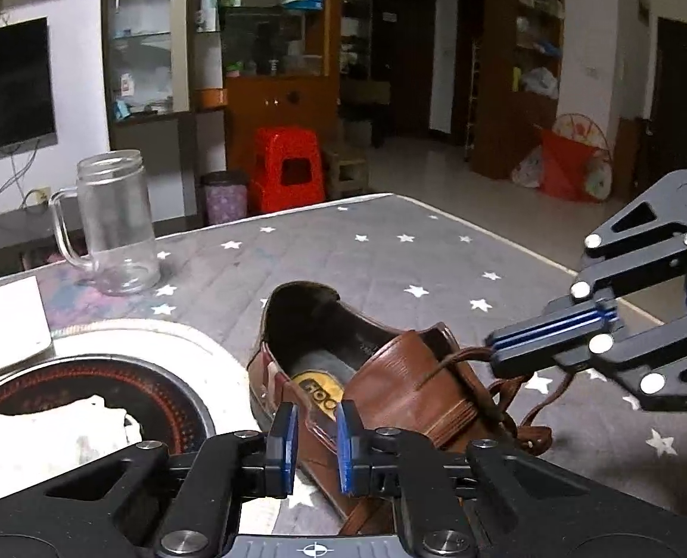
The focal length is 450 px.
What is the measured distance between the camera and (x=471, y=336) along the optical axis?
398 mm

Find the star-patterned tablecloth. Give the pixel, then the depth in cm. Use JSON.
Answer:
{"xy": [378, 255], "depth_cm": 54.4}

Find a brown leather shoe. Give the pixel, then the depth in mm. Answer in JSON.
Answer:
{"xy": [389, 386], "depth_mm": 209}

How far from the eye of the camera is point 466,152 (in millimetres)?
4252

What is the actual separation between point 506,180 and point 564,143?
64.5cm

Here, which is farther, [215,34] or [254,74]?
[254,74]

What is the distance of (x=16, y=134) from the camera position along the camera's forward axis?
1685 mm

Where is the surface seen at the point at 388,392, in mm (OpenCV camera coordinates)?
(22, 54, 208)

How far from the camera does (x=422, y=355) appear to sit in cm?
21.6

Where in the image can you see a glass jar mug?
[118, 231]

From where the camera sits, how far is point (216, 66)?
206.4 centimetres

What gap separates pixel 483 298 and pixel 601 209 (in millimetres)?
3515

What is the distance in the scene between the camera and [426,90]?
4590 mm

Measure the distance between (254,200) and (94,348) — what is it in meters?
2.055

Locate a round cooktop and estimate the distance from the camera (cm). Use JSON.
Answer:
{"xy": [175, 386], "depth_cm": 31.9}

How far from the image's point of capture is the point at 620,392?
1.059ft

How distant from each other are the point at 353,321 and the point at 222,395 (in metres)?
0.115

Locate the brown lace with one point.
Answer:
[466, 353]

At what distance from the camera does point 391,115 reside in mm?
4551

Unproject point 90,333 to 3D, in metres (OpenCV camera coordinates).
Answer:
(-0.238, 0.049, 0.371)

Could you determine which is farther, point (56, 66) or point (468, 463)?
point (56, 66)

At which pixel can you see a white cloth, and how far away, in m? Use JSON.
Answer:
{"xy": [38, 440], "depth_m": 0.230}

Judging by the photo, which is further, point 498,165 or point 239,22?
point 498,165
